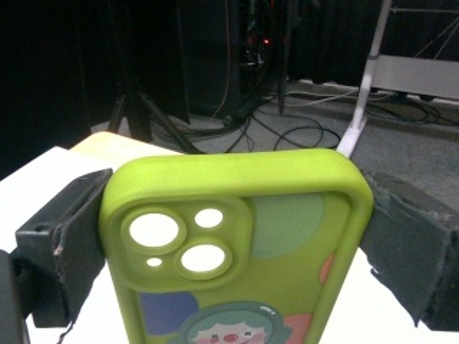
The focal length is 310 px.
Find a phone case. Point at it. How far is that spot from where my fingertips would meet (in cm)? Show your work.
Where the fingertips would meet: pixel (226, 189), depth ~ 11.2 cm
Phone case: pixel (233, 228), depth ~ 8.1 cm
Forward = object depth - fingertip depth = 8.1 - 11.2 = -3.1 cm
Right of the fingertips ~ -0.1 cm
Down from the fingertips ~ 0.8 cm
Total distance = sqrt(forward**2 + right**2 + down**2) = sqrt((-3.1)**2 + (-0.1)**2 + 0.8**2) = 3.2 cm
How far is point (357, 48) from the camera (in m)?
1.799
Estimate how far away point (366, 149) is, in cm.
147.3
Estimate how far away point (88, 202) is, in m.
0.075
